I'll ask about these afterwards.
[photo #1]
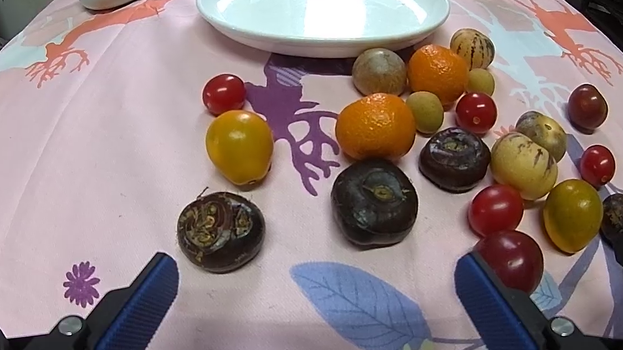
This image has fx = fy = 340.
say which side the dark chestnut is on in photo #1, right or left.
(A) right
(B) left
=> A
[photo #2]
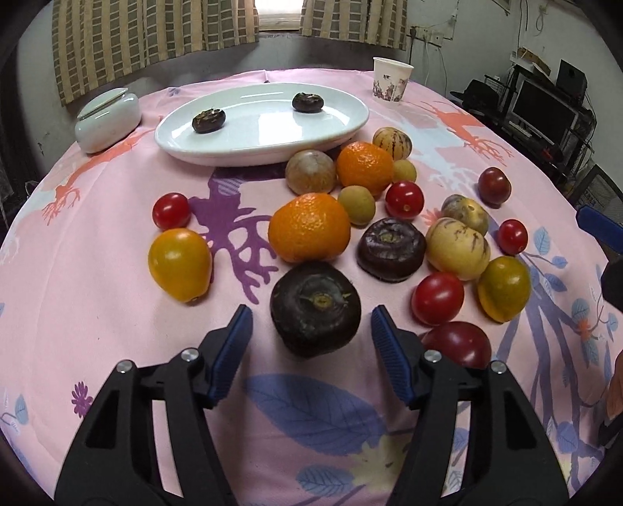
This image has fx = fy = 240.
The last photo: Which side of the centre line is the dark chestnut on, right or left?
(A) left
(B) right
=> A
